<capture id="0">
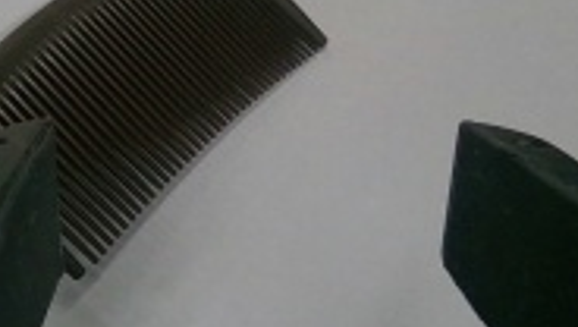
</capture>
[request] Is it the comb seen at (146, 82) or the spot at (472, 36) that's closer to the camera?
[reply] comb seen at (146, 82)
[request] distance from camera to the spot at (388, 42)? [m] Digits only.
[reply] 0.216
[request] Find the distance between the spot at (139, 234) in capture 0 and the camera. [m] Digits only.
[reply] 0.151
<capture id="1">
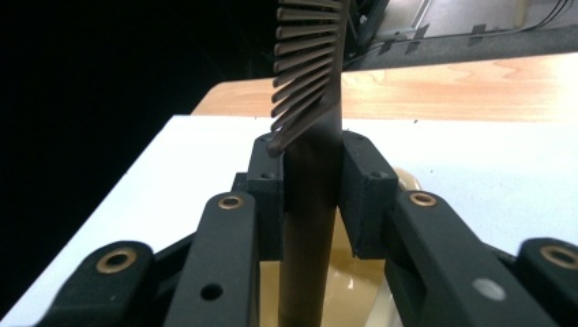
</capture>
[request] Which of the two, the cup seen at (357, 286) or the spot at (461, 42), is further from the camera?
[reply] spot at (461, 42)
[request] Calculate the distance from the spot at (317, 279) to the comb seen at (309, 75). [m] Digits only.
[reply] 0.078
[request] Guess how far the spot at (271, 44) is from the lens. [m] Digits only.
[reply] 1.392
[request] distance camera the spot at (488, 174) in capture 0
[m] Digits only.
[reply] 0.099
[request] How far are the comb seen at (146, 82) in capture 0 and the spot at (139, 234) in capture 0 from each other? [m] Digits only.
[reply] 0.039
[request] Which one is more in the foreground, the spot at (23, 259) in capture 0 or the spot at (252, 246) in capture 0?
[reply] spot at (23, 259) in capture 0
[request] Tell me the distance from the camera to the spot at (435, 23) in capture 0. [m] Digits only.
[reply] 0.230
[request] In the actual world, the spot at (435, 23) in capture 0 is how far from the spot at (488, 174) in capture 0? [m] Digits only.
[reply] 0.140
